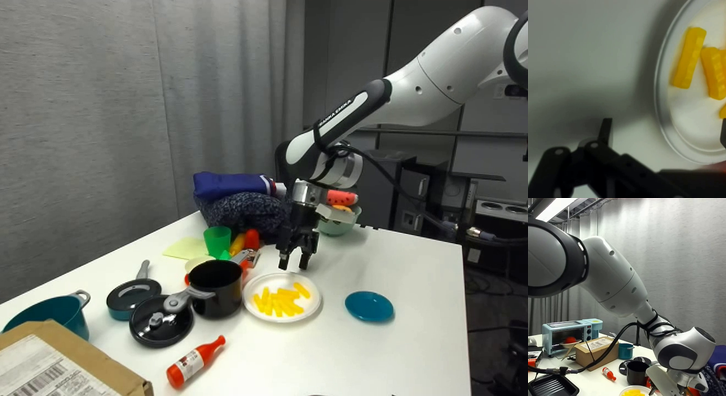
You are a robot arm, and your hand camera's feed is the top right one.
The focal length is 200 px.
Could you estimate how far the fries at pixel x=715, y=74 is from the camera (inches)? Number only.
7.4
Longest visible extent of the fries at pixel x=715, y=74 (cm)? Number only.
5.1
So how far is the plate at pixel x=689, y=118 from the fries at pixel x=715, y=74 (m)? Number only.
0.051
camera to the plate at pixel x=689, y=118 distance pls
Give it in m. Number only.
0.207
